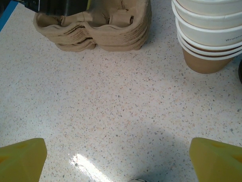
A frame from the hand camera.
<question>What forward distance along the approach axis separates the fingertips from the carriers at 94,27? I need it in centimeters.</question>
<answer>20.4 cm</answer>
<question>Which direction along the image's vertical axis must the gripper shift to point at the carriers at 94,27?</question>
<answer>Up</answer>
<question>Left/right offset of the carriers at 94,27 with respect to the end effector? I need it in centimeters.</question>
<answer>Left 3.6 cm</answer>
